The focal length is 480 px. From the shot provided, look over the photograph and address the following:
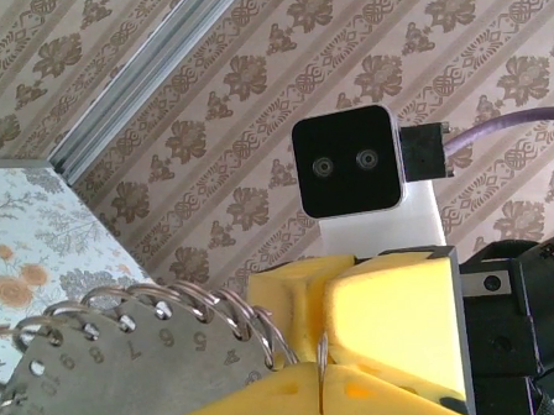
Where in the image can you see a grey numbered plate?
[85, 409]

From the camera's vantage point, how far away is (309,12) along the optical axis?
0.688 metres

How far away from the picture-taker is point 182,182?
76.0 centimetres

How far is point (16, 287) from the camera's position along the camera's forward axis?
0.512m

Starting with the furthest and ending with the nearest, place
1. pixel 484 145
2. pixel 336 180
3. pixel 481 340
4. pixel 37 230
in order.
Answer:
pixel 484 145, pixel 37 230, pixel 336 180, pixel 481 340

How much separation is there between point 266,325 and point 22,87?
0.614 metres

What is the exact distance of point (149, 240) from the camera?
30.87 inches

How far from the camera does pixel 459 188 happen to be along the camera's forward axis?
0.657 metres

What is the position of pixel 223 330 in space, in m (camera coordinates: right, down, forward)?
(-0.012, 0.028, 0.109)

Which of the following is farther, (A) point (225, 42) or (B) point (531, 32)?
(A) point (225, 42)

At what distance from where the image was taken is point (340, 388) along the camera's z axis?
0.079 m

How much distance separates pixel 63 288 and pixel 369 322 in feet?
1.738

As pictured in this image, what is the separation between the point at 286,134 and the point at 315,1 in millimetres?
192

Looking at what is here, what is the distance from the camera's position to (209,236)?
75.7 cm

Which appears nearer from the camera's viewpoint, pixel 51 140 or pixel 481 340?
pixel 481 340

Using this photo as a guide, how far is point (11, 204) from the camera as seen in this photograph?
601mm

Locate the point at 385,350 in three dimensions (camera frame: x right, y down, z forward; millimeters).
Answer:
(23, 31, 101)

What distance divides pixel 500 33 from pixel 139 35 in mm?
498
